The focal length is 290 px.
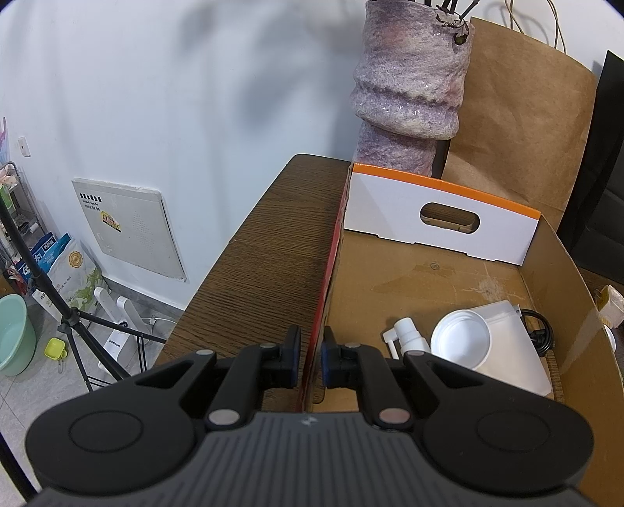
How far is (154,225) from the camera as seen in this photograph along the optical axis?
0.700m

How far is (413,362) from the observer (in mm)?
87

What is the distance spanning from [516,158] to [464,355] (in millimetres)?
289

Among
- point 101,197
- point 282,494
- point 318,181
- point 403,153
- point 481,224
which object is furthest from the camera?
point 101,197

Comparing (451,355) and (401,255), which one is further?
(401,255)

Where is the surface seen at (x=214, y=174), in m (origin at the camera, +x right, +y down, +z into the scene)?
(-0.195, -0.175, 0.548)

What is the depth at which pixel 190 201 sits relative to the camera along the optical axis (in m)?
0.616

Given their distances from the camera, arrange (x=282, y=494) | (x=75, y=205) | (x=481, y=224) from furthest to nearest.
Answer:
(x=75, y=205) → (x=481, y=224) → (x=282, y=494)

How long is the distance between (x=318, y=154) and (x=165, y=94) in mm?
326

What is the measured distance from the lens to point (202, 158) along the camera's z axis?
527 millimetres

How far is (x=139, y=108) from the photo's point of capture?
18.65 inches

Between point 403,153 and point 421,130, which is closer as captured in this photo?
point 421,130

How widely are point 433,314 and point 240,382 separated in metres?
0.204

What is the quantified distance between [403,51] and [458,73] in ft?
0.219

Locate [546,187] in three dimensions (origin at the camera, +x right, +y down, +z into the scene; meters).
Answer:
(0.326, -0.103, 0.294)

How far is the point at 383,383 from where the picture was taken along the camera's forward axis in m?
0.074

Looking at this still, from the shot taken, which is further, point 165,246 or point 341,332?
point 165,246

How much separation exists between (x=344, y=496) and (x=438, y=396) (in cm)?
4.0

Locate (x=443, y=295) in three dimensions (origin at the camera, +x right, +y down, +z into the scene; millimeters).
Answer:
(123, 31, 248)

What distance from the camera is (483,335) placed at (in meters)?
0.170

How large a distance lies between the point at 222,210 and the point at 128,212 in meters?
0.334

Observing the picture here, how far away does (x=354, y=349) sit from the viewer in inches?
3.95

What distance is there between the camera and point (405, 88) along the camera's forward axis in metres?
0.242
